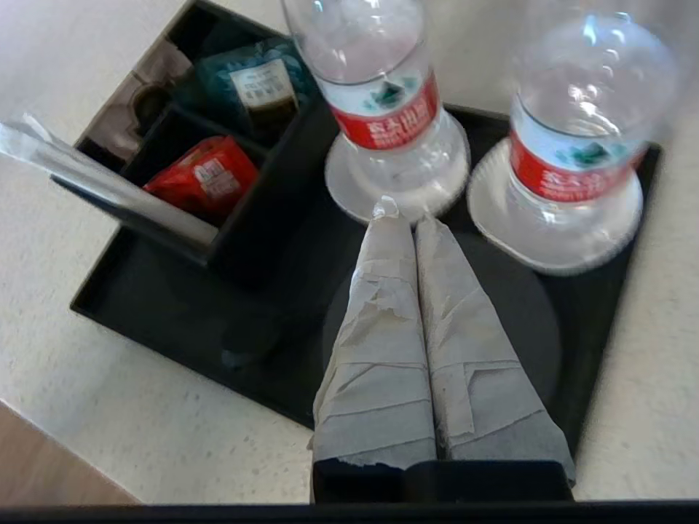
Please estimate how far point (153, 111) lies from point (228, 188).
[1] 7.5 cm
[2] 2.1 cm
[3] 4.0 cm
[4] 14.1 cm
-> [1] 7.5 cm
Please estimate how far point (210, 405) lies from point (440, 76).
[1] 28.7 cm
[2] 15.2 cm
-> [1] 28.7 cm
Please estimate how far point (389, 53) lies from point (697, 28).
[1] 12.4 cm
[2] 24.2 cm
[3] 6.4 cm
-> [2] 24.2 cm
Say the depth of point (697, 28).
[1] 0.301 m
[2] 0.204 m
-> [1] 0.301 m
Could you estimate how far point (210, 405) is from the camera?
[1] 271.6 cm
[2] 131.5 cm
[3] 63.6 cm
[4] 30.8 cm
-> [4] 30.8 cm
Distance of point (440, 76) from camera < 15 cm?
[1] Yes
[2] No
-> [2] No
